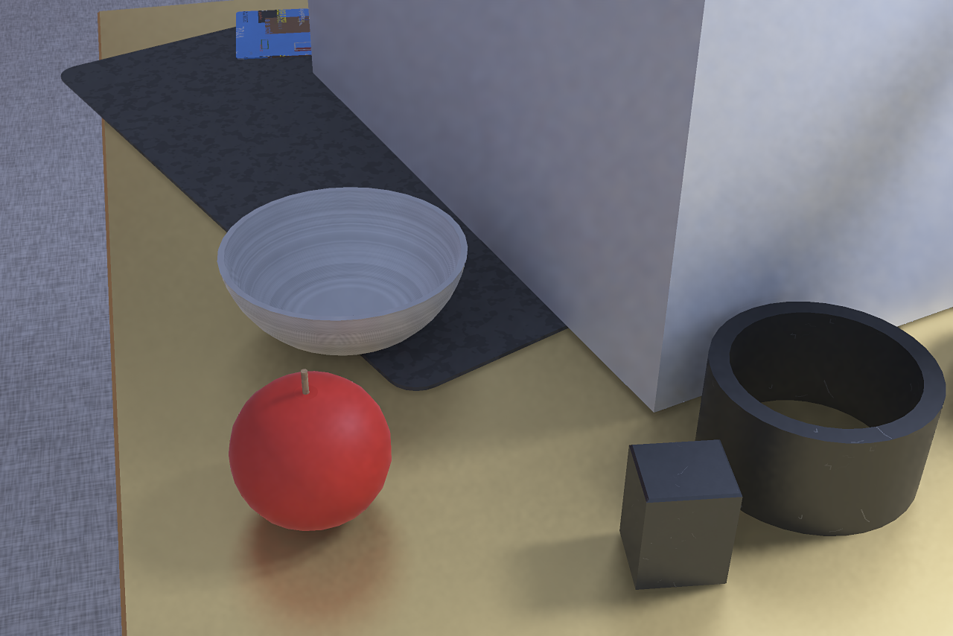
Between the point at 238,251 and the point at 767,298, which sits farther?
the point at 238,251

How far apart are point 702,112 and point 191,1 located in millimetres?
2803

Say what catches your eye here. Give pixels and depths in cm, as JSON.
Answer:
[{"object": "block", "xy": [679, 514], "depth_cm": 43.5}]

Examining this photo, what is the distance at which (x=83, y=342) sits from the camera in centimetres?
189.1

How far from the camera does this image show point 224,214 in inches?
26.43

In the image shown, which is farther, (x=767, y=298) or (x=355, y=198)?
(x=355, y=198)

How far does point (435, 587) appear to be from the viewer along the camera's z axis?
0.457m

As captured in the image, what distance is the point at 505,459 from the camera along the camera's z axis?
0.515 m

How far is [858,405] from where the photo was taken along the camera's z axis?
0.536 meters

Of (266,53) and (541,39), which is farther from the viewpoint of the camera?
(266,53)

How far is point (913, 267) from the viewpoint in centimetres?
57.4

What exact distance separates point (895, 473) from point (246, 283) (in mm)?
300

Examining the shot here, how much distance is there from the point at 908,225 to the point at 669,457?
189mm

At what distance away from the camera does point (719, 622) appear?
1.459 ft

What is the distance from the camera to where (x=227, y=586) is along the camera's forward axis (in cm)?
45.6

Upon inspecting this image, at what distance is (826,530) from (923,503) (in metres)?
0.049

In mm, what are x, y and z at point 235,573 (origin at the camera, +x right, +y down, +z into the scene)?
(-90, 96, 461)

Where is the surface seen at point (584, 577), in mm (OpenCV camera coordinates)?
(41, 98, 462)
